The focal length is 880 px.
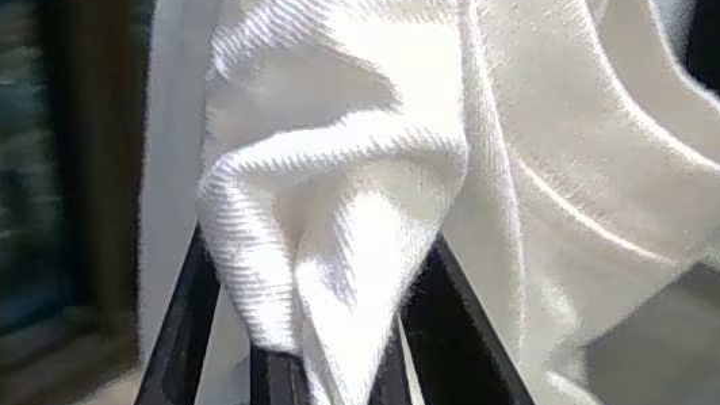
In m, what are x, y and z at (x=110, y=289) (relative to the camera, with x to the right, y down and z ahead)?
(-0.239, 0.083, 0.823)

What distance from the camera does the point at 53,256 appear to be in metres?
0.823

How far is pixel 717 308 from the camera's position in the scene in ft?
4.915

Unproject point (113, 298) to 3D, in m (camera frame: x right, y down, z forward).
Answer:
(-0.239, 0.093, 0.833)

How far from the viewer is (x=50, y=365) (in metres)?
0.809

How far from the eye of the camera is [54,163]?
0.771 metres

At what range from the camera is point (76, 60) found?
2.280 ft

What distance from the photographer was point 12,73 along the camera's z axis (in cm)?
69.4

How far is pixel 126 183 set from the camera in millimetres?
798

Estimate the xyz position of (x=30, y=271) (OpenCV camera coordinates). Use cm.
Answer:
(-31.4, 6.6, 80.8)

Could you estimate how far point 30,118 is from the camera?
2.391 ft

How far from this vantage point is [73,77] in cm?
70.5
